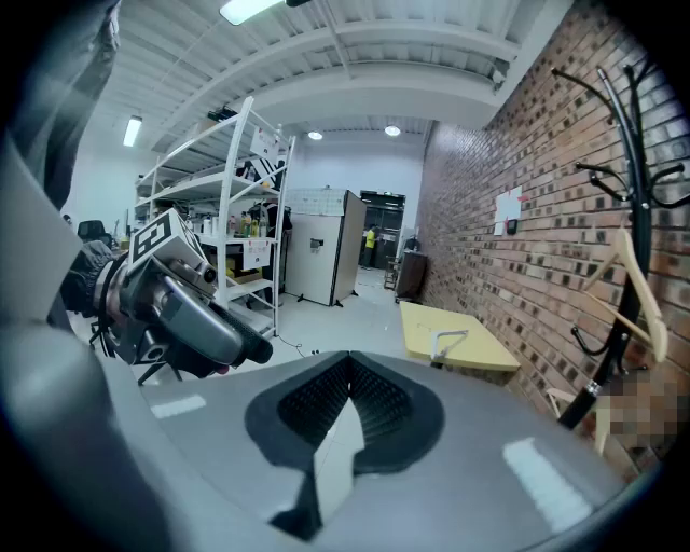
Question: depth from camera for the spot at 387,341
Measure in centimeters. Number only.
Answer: 179.3

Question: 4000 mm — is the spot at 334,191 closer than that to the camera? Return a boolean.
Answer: True

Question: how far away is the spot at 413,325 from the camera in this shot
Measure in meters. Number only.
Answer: 0.822

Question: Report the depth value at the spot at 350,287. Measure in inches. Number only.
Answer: 118.4

